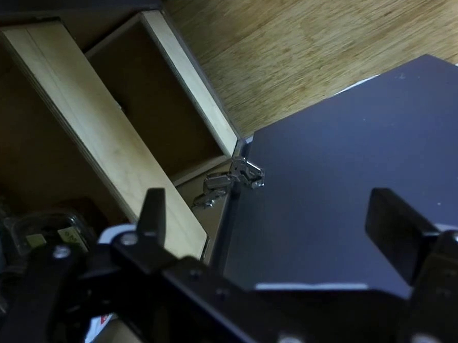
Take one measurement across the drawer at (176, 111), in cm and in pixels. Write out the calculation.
Physical span ~ 32.8 cm
Edge pixels: (119, 28), (214, 166)
Apparent span = sqrt((214 - 119)**2 + (166 - 28)**2) = 168 px
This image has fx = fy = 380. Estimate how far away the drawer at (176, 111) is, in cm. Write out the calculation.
Distance = focal length * physical span / apparent span = 380 * 32.8 / 168 = 74.2 cm
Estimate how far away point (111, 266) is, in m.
0.112
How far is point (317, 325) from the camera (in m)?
0.083
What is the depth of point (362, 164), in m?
0.493
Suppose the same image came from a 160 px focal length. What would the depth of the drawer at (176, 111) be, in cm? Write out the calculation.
Distance = focal length * physical span / apparent span = 160 * 32.8 / 168 = 31.2 cm
